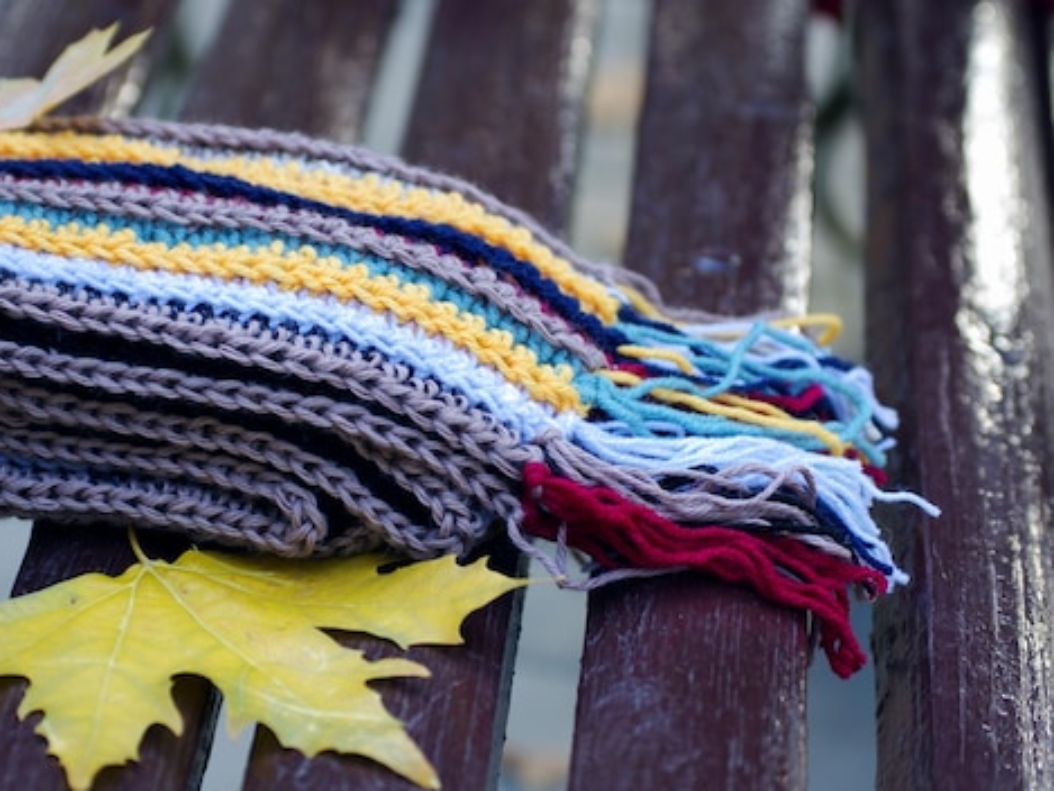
> Measure longest side of the red fringe tassel.
4.0 inches
> Can you estimate how far the red fringe tassel at (702, 553) is from the yellow maple leaf at (216, 641)?
5.4 inches
> How far off is the yellow maple leaf at (216, 641) from whoever took this picture?
27.3 inches
> What distance separates the red fringe tassel from the camera?
27.5 inches
